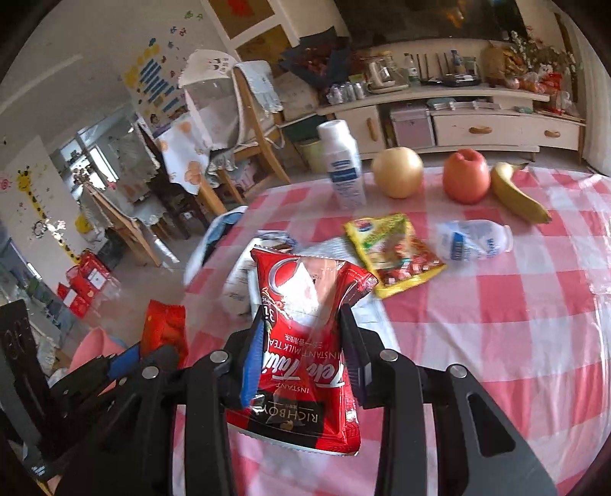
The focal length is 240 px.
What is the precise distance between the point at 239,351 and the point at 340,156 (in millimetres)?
289

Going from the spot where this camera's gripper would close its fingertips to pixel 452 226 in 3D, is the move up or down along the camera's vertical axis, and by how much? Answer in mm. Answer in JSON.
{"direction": "up", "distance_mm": 66}

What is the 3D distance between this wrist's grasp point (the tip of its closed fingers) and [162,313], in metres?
0.11

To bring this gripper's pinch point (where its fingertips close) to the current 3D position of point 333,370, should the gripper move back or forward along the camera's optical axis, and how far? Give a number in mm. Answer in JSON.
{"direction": "back", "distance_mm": 25}

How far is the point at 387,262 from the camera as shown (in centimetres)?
23.3

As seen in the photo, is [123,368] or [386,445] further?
[123,368]

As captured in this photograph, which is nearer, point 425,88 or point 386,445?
point 386,445

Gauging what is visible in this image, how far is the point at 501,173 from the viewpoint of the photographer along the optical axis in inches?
9.53

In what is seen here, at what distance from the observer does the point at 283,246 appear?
0.946 ft

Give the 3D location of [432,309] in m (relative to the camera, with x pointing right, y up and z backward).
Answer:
(0.120, -0.055, -0.200)

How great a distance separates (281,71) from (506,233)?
1713 millimetres

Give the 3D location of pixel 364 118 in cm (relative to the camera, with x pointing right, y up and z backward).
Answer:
(32.0, 75.0, -113.3)

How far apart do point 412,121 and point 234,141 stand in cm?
102.4

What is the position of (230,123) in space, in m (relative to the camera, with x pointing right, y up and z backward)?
(-0.440, 0.743, -1.158)

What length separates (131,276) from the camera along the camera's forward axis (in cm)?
180.9

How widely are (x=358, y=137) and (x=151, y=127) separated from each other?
2.37 m

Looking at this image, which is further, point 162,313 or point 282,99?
point 282,99

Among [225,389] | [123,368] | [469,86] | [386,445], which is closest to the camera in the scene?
[386,445]

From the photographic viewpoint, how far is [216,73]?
2.993 feet

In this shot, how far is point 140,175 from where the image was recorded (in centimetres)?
119.9

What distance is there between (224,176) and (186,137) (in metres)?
0.41

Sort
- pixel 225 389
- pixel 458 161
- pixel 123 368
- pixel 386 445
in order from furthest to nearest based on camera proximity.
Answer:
pixel 458 161 → pixel 123 368 → pixel 225 389 → pixel 386 445

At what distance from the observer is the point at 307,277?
12.3 centimetres

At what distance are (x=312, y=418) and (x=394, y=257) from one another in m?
0.18

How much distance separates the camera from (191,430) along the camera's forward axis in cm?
4.2

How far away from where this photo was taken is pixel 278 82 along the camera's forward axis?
1.27 m

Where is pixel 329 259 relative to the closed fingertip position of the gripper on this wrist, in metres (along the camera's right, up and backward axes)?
(0.011, 0.033, -0.002)
